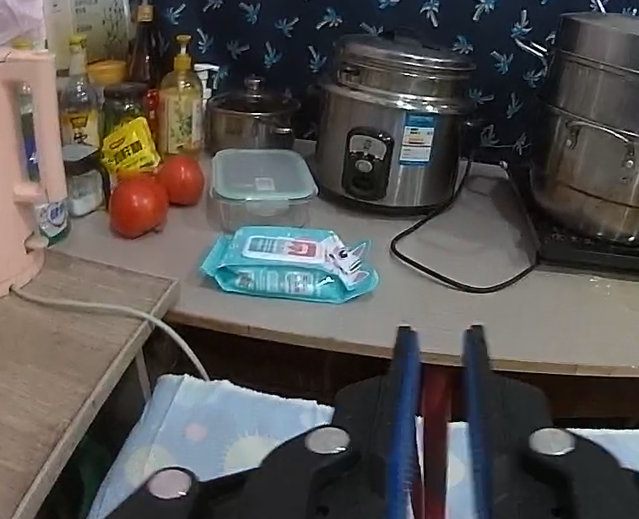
Question: Point (533, 175) or point (43, 451), farther from camera?
1) point (533, 175)
2) point (43, 451)
Answer: 1

Question: Can you tell how far point (323, 54) is from the camera?
1) 980mm
2) 682mm
3) 1406mm
Answer: 1

Question: How far does the camera sit from point (361, 236)?
1) 732mm
2) 396mm
Answer: 1

Question: For this image, is the camera closer to point (614, 214) or not, when compared with point (233, 29)?
1) No
2) Yes
Answer: 2

Question: Kindly provide the distance between point (533, 175) and point (498, 219).
1) 104mm
2) 39mm
3) 64mm
4) 171mm
Answer: 1

Question: What's the straight distance from point (361, 236) over to point (233, 29)?
1) 73mm
2) 574mm
3) 288mm
4) 145mm
Answer: 2

